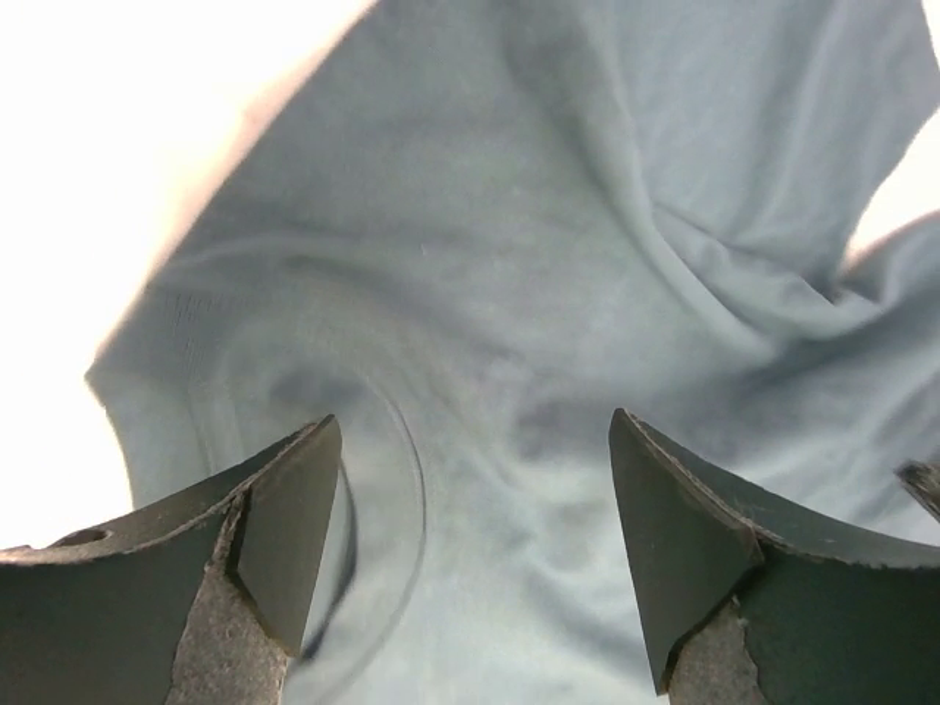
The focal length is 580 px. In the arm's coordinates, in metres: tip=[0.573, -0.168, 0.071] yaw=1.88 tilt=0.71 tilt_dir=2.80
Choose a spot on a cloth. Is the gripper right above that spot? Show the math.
Cloth: at (526, 219)
Where the gripper would land: (408, 371)
Offset right in the picture ≈ 0.043 m
Offset up in the picture ≈ 0.046 m
Picture right, in the arm's axes = (cos(yaw), sin(yaw)) = (cos(1.88), sin(1.88)) = (-0.304, 0.953)
Picture up, in the arm's axes = (-sin(yaw), cos(yaw)) = (-0.953, -0.304)
Move = offset right × picture right + offset up × picture up = 0.043 × (-0.304, 0.953) + 0.046 × (-0.953, -0.304) = (-0.057, 0.027) m
Target = tip + move = (0.573, -0.168) + (-0.057, 0.027) = (0.516, -0.141) m
Distance to move = √((-0.057)² + 0.027²) = 0.063 m
Lined up (within 0.02 m)? 0.063 ≥ 0.02, so no
